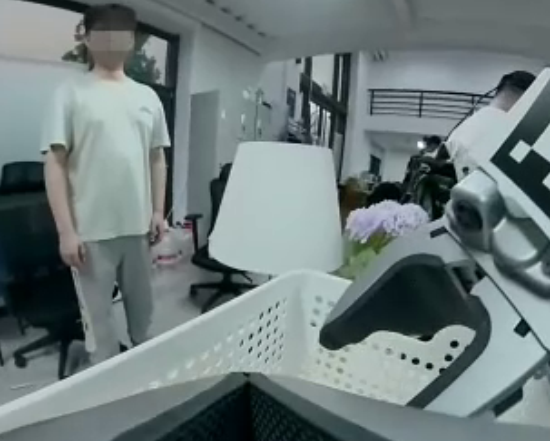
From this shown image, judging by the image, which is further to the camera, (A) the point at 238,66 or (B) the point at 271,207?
(A) the point at 238,66

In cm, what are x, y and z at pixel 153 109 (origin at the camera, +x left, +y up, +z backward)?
(50.9, 48.4, -107.0)

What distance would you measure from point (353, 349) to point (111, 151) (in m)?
1.024

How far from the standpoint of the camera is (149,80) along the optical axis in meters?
2.566

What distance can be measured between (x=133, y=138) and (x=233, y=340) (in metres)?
1.014

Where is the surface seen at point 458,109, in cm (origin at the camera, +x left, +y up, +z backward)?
(-422.6, 256.6, -564.4)

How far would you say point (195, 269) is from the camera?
8.473 ft

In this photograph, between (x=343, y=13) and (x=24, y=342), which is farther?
(x=343, y=13)

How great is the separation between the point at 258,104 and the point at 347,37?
4.471 feet

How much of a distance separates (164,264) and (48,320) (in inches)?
61.28

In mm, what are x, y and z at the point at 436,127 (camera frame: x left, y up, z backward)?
(-3821, 2203, -6005)

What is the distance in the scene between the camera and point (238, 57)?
3146 mm

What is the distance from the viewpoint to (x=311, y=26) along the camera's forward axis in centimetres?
302.4

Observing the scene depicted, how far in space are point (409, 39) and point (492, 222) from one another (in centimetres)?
349.5

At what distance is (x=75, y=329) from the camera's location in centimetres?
126.5

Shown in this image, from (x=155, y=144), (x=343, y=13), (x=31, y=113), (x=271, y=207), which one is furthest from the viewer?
(x=343, y=13)

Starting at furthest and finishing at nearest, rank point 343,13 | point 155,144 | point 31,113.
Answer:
point 343,13
point 31,113
point 155,144

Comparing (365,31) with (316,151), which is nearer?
(316,151)

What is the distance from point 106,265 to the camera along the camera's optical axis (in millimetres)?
987

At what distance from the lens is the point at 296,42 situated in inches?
127.96

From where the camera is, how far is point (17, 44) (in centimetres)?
143.1

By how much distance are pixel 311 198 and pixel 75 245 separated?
35.89 inches

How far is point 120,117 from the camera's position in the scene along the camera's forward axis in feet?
3.054
